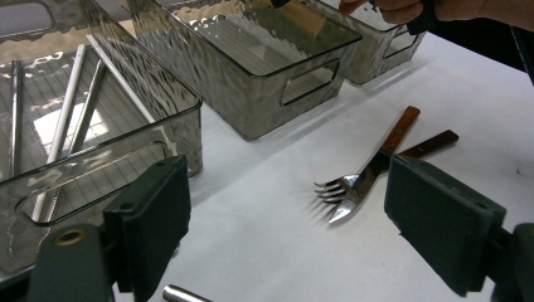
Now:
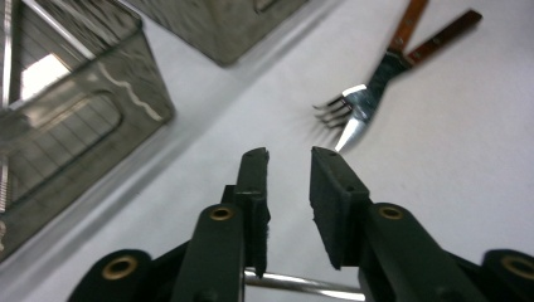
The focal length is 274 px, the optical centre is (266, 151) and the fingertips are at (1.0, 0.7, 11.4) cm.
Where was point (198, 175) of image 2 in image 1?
[211, 222]
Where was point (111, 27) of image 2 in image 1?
[174, 99]
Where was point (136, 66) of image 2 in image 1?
[184, 130]
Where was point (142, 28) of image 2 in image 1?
[200, 106]
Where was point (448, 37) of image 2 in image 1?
[431, 148]
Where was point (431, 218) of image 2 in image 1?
[405, 298]
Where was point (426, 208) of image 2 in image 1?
[401, 287]
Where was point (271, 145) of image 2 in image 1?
[275, 209]
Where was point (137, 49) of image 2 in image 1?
[188, 118]
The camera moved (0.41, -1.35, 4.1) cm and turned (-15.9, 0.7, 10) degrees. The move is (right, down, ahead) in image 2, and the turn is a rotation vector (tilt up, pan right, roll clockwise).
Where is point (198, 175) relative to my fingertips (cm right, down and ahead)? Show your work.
Same point in image 1: (211, 222)
Lens distortion: small
Without the rotation = (211, 222) rotated by (15.9, -0.7, -10) degrees = (216, 153)
Disparity in y = 153 - 175 = -22 px
Pixels from centre = 153 - 151 = 2 px
Depth = (focal length * move down - pixels from centre * move ahead) / disparity = (274 * (-1.35) - 2 * 4.1) / (-22) = (-369.9 - 8.2) / (-22) = -378.1 / (-22) = 17.2 cm
Right of the camera = (x - centre x) * depth / focal length = (198 - 266) * 17.2 / 274 = -4.3 cm
Down from the camera = (y - centre y) * depth / focal length = (175 - 151) * 17.2 / 274 = 1.5 cm
From the fingertips = (right, down, depth) - fingertips = (-4.3, 1.5, 17.2) - (1.0, 0.7, 11.4) = (-5.3, 0.8, 5.8) cm
Between the fingers? no
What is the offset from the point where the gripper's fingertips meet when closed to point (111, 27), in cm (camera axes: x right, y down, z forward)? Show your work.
Same point in image 1: (174, 99)
Lens distortion: small
Without the rotation = (174, 99) rotated by (15.9, -0.7, -10) degrees = (146, 33)
Disparity in x = 146 - 111 = 35 px
Pixels from centre = 146 - 266 = -120 px
Depth = (focal length * move right - pixels from centre * move ahead) / disparity = (274 * 0.41 - (-120) * 4.1) / 35 = (112.34 - (-492)) / 35 = 604.34 / 35 = 17.3 cm
Right of the camera ~ -9.9 cm
Down from the camera ~ -8.0 cm
From the fingertips = (right, down, depth) - fingertips = (-9.9, -8.0, 17.3) - (1.0, 0.7, 11.4) = (-10.9, -8.7, 5.9) cm
Between the fingers? no
